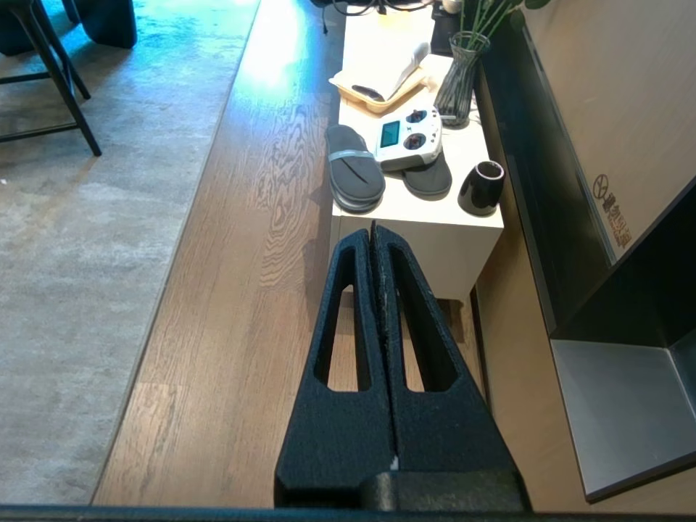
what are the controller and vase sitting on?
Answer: a low white cabinet or table
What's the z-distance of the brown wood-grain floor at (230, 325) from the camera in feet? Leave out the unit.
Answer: 4.2
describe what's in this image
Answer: A black two-finger gripper points down over a wood-look floor toward a low white surface holding a white controller with a screen, dark slippers, a black cup, a tray and a glass vase with green stems.
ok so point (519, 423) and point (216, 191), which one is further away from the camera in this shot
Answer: point (216, 191)
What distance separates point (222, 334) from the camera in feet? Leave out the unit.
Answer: 4.1
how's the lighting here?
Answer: bright, with glare on the floor and white tabletop at the top
